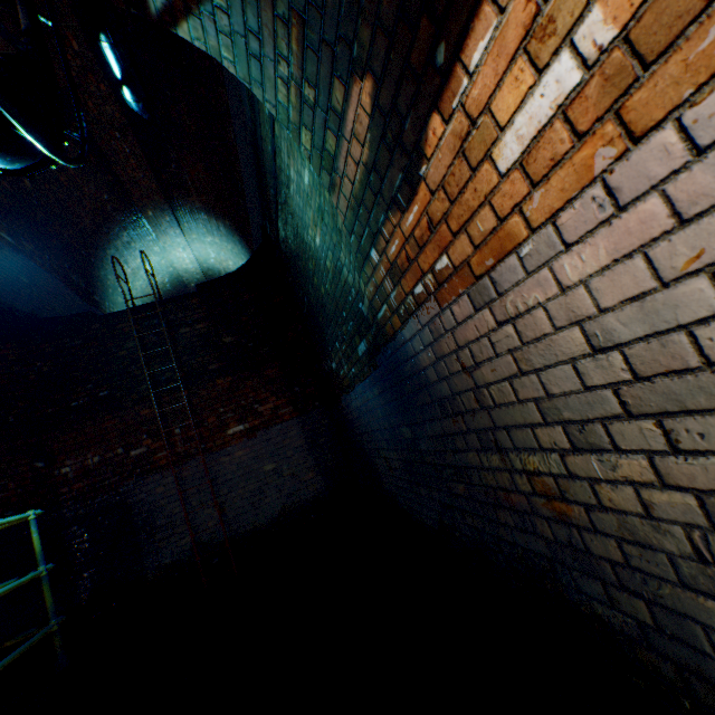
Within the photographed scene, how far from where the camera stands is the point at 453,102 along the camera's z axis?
110 cm

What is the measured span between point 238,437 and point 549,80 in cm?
586

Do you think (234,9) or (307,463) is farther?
(307,463)

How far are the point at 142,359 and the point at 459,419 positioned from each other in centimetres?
538

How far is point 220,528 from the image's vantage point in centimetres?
547

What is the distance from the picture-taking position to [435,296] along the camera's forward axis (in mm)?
1613

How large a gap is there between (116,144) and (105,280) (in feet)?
13.7

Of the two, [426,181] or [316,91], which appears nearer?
[426,181]

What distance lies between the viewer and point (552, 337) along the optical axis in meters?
1.07

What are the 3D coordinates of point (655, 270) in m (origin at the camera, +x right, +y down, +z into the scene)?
(0.63, -0.18, 0.76)

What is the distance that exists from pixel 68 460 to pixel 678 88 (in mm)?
7008

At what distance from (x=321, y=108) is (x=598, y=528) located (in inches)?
82.3

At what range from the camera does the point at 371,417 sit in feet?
11.5

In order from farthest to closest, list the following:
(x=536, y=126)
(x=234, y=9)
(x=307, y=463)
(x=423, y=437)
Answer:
1. (x=307, y=463)
2. (x=423, y=437)
3. (x=234, y=9)
4. (x=536, y=126)

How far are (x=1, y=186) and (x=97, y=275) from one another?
3664 mm

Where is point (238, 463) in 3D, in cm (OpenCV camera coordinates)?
(-191, 169, 573)

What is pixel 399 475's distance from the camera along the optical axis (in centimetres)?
323

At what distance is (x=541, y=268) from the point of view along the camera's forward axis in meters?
1.02

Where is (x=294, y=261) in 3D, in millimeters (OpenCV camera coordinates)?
(-853, -1291, 4832)

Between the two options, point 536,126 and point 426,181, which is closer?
point 536,126

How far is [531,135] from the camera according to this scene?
2.97 ft

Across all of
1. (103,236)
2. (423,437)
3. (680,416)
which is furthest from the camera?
(103,236)

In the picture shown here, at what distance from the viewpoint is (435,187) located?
1.33 meters
